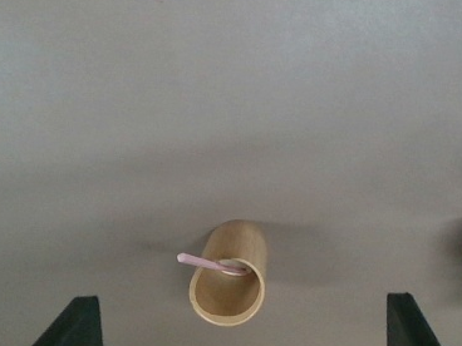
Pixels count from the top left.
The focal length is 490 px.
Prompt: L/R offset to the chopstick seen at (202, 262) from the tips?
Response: The left/right gap between the gripper fingers and the chopstick seen at (202, 262) measures 65 mm to the left.

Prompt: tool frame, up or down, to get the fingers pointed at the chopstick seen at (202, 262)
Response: For pointing at the chopstick seen at (202, 262), the required vertical shift in the end effector's frame is down.

